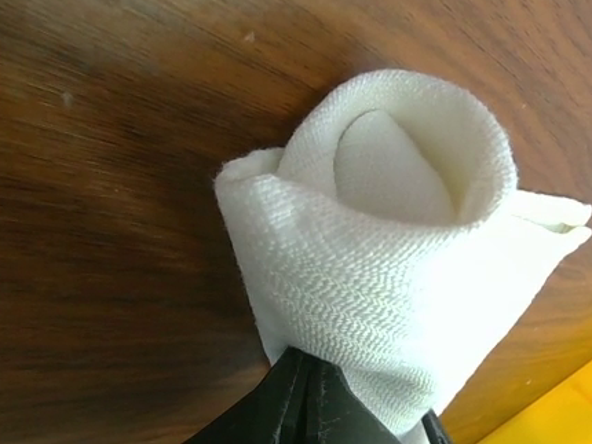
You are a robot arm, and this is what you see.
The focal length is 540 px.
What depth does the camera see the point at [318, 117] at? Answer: 0.103 meters
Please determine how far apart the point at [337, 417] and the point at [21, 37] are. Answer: 0.072 meters
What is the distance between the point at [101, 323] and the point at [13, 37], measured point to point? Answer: 0.057 meters
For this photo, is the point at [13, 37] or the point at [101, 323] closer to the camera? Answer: The point at [13, 37]
